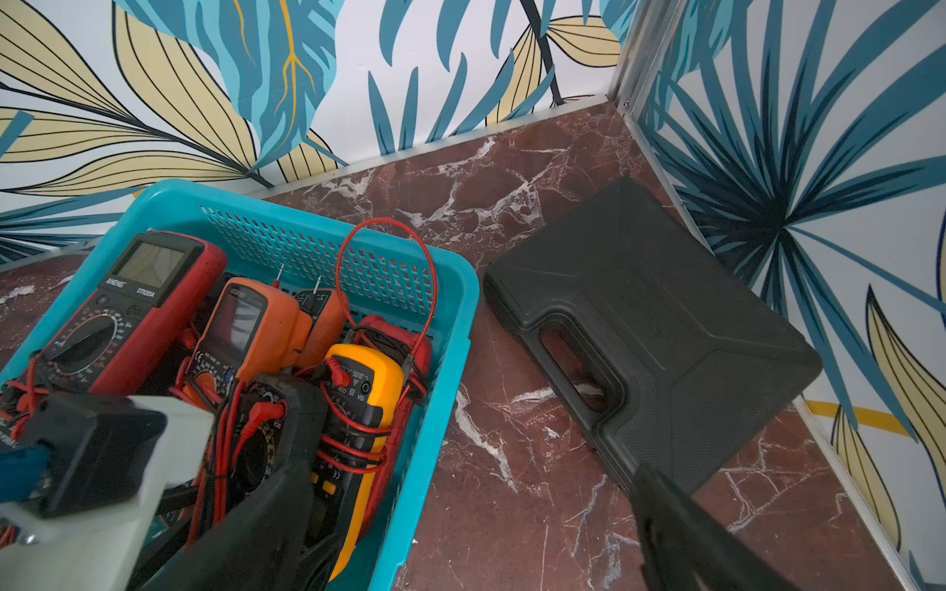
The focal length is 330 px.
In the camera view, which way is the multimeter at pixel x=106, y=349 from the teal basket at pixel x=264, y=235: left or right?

left

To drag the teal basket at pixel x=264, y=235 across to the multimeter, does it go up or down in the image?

down

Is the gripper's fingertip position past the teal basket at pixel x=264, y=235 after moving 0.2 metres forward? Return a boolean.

False

